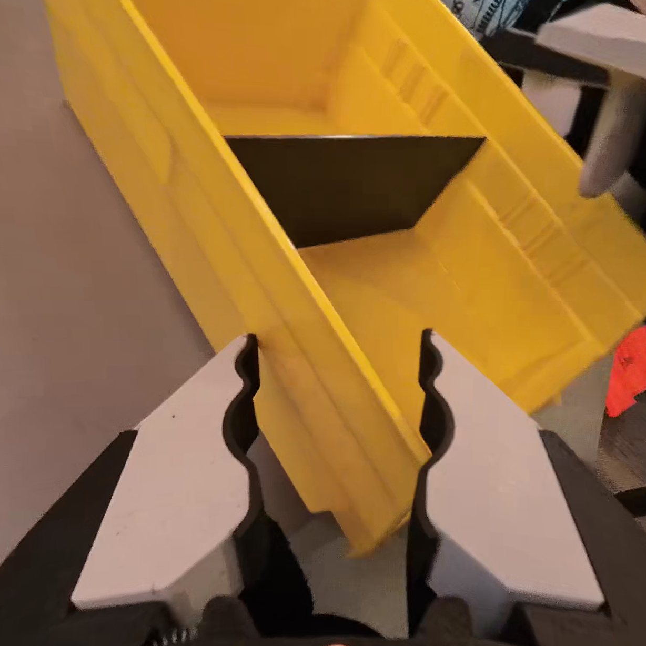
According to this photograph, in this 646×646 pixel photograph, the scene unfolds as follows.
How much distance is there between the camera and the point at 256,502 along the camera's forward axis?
7.2 cm

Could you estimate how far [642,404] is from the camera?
1674 millimetres

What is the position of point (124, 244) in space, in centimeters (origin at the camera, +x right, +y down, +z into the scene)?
(-9.9, -3.7, 22.5)

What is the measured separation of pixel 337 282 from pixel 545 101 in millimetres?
165

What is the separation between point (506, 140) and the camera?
0.27 m

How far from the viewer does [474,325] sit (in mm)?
291

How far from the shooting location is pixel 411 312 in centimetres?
27.3

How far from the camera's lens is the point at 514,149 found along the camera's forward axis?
0.869 feet

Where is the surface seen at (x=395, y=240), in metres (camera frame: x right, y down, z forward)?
(0.053, -0.055, 0.306)

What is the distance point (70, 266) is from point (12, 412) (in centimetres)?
7.4

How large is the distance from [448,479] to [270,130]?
11.57 inches

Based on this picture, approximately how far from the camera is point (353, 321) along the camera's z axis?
0.25 metres

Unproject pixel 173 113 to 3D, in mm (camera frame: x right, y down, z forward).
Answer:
(-48, -66, 151)

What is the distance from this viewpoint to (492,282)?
284 mm

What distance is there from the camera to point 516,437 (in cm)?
8.5

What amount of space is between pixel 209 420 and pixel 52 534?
0.04m
